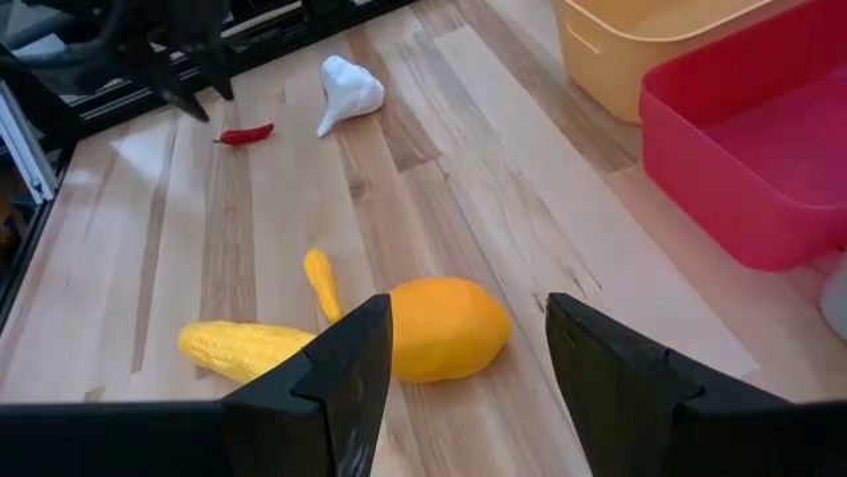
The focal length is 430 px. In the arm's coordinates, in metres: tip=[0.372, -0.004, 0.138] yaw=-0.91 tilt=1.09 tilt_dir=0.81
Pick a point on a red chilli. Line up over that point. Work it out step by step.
Red chilli: pixel (236, 137)
Where the gripper would land: (524, 455)
Error right in the image ≈ -0.244 m
Error up in the image ≈ 0.306 m
Image right, in the arm's axes = (cos(yaw), sin(yaw)) = (cos(-0.91), sin(-0.91)) = (0.614, -0.790)
Image up, in the arm's axes = (-sin(yaw), cos(yaw)) = (0.790, 0.614)
Move = error right * image right + error up * image up = -0.244 * (0.614, -0.790) + 0.306 * (0.790, 0.614) = (0.092, 0.381) m
Target = tip + move = (0.372, -0.004) + (0.092, 0.381) = (0.464, 0.377) m
Length of the move = sqrt(0.092^2 + 0.381^2) = 0.392 m
Lined up already (within 0.02 m)? 0.392 >= 0.02, so no
